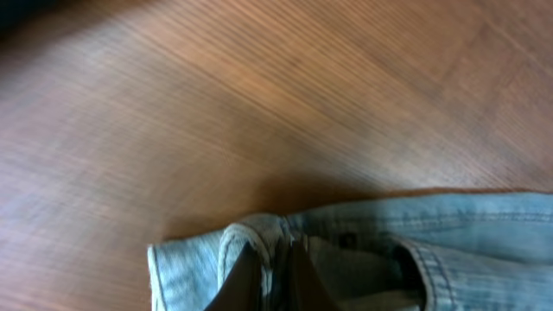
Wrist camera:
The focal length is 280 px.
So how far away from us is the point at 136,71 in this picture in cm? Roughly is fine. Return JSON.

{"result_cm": 11}

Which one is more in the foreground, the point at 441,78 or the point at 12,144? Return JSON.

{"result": "point at 12,144"}

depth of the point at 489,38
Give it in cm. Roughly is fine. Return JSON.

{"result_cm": 15}

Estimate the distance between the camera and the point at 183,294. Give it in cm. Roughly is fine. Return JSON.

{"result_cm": 13}

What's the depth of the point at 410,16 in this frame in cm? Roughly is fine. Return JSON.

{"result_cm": 14}

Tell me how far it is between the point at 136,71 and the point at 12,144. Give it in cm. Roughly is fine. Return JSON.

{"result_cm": 5}

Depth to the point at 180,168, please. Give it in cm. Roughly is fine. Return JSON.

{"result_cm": 12}

